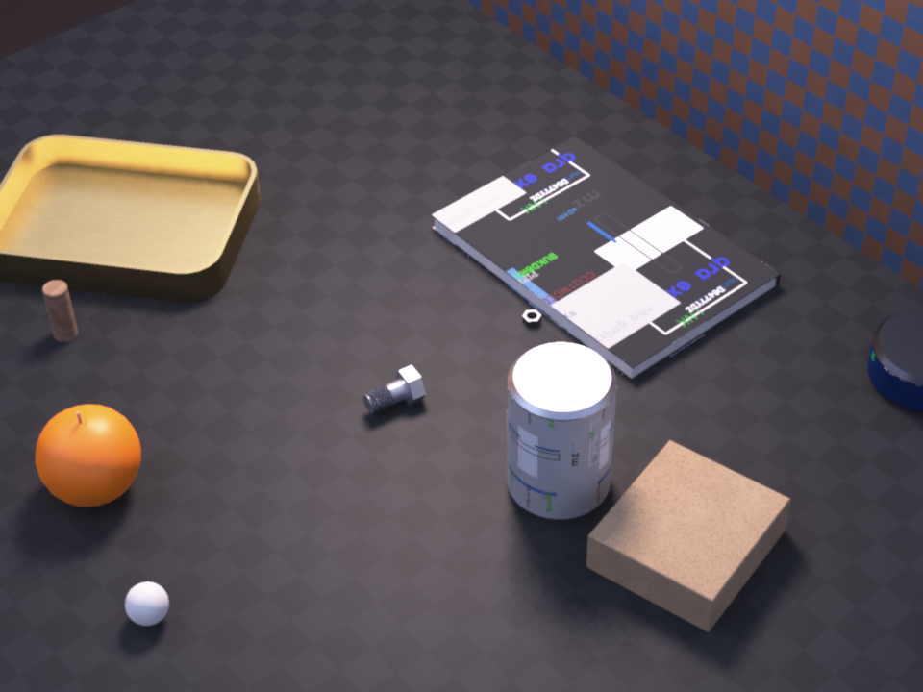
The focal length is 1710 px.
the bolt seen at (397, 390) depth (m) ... 1.3
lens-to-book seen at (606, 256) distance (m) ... 1.4
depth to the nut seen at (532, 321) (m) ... 1.4
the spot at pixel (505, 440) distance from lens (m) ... 1.3
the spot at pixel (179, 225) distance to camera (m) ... 1.4
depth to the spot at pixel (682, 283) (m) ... 1.4
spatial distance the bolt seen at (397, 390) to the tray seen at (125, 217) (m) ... 0.3
